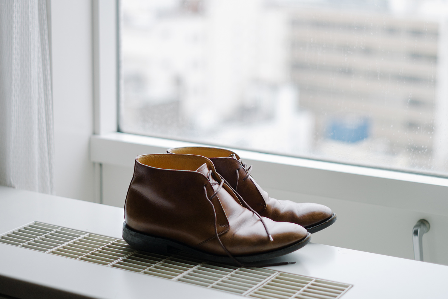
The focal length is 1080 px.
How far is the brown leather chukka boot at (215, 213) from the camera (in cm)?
165.5
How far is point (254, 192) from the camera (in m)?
1.752
